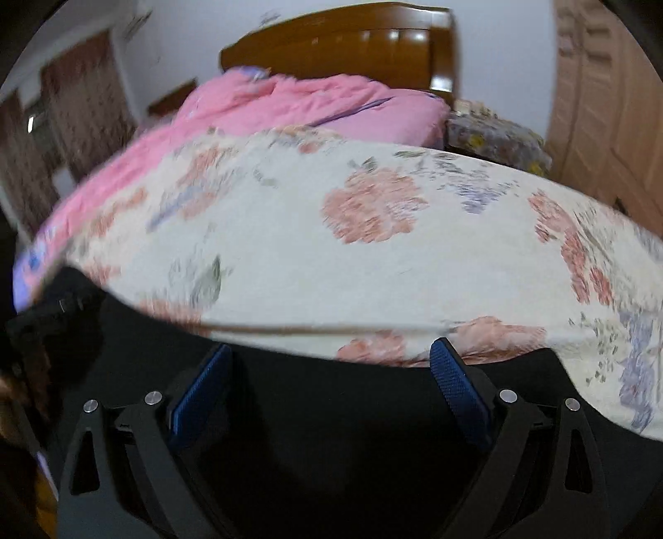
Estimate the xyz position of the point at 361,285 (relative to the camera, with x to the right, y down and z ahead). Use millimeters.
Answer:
(18, 6, 160)

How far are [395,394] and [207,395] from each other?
0.255 ft

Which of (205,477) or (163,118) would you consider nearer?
(205,477)

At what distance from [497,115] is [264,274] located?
1612 mm

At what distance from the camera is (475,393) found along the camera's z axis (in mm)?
68

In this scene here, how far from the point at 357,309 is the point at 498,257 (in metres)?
0.108

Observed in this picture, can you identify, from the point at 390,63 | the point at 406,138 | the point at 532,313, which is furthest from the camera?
the point at 390,63

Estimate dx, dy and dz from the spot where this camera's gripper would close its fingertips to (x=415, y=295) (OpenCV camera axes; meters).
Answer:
(0.048, -0.024, 0.019)

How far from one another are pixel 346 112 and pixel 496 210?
790mm

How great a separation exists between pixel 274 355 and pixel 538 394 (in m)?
0.134

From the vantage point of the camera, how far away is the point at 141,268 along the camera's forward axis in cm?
21.8

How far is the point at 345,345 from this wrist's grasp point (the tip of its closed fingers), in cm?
0.7

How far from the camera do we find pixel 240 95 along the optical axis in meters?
0.961

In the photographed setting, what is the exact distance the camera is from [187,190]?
327mm

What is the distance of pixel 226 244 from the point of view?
210 millimetres

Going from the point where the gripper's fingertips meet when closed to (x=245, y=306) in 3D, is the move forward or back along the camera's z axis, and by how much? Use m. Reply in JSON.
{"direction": "forward", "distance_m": 0.033}

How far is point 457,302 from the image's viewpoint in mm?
140

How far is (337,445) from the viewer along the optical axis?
3.63 inches

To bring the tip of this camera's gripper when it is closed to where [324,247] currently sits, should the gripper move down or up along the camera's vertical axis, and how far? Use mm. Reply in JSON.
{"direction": "up", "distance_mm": 56}

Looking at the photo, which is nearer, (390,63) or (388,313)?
(388,313)

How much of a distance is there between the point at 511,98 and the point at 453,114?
0.438 meters

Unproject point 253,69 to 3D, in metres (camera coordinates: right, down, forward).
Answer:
(-0.535, -1.374, 1.240)

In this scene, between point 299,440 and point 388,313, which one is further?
point 388,313

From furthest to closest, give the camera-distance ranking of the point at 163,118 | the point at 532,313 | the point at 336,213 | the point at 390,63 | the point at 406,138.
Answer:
the point at 163,118
the point at 390,63
the point at 406,138
the point at 336,213
the point at 532,313

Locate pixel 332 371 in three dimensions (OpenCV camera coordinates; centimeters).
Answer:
(-0.1, 4.5, 11.2)

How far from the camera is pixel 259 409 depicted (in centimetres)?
10.6

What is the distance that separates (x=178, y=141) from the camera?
73.5 cm
